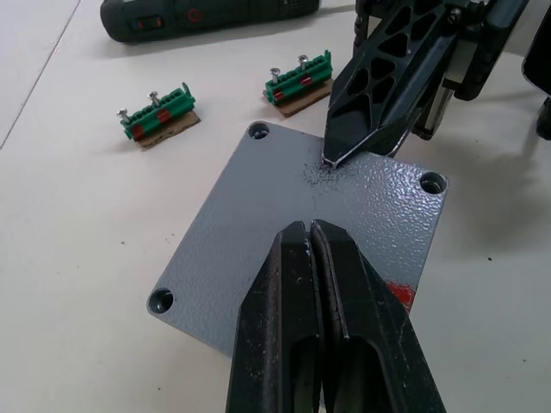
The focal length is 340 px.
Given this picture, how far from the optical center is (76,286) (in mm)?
165

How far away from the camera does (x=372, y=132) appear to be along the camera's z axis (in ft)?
0.382

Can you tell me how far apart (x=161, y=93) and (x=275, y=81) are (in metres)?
0.083

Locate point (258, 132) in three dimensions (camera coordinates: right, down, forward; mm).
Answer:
(-7, -28, 130)

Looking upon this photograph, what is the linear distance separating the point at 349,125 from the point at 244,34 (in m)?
0.181

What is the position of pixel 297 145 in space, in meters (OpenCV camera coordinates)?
(0.007, -0.021, 0.122)

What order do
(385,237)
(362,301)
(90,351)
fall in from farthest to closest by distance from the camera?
(90,351)
(385,237)
(362,301)

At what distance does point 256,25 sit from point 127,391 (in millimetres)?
256

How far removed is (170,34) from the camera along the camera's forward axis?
26.1cm

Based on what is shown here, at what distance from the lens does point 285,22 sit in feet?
0.864

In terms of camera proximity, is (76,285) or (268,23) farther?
(268,23)

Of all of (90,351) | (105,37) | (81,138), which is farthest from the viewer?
(105,37)

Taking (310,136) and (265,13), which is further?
(265,13)

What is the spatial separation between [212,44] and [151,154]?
10.8cm

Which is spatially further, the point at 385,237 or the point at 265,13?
the point at 265,13

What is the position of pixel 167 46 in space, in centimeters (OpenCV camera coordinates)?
(-8.5, -12.3, 26.1)

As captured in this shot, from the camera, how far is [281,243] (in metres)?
0.082

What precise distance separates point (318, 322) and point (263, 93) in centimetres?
19.1

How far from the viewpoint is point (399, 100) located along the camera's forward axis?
0.117 metres

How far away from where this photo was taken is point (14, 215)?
19.2 centimetres

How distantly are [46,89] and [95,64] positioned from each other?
0.133ft

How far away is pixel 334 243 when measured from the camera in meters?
0.083

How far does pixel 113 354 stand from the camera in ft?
0.477
